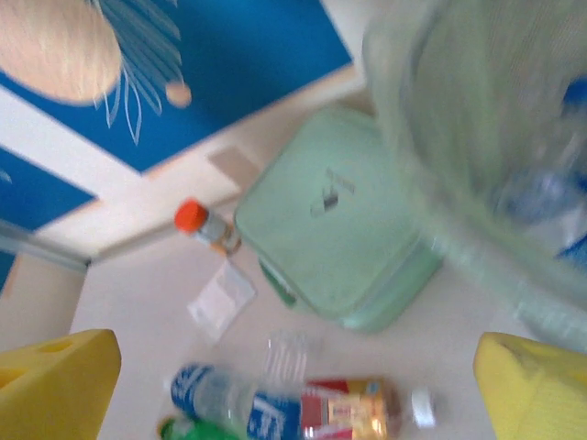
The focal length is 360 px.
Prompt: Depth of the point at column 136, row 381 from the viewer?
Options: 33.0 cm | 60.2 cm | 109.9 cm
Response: 60.2 cm

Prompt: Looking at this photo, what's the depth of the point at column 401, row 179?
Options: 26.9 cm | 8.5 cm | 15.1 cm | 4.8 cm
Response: 15.1 cm

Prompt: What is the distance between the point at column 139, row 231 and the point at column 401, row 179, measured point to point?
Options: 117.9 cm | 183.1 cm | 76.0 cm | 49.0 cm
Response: 76.0 cm

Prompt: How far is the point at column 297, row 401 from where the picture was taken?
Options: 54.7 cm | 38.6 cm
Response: 38.6 cm

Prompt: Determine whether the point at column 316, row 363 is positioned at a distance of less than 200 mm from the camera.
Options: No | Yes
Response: No

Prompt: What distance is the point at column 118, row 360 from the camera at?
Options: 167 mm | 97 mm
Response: 97 mm

